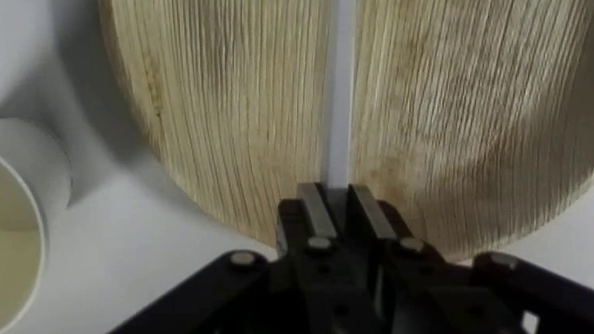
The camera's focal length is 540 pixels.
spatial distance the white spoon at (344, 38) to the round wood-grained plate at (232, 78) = 0.09m.
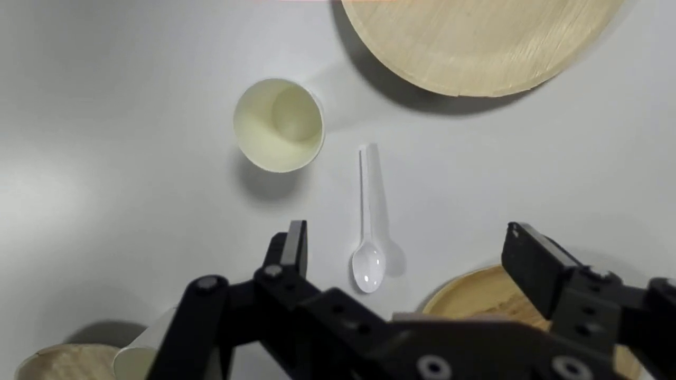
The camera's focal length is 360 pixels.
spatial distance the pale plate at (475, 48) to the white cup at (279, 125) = 0.20m.
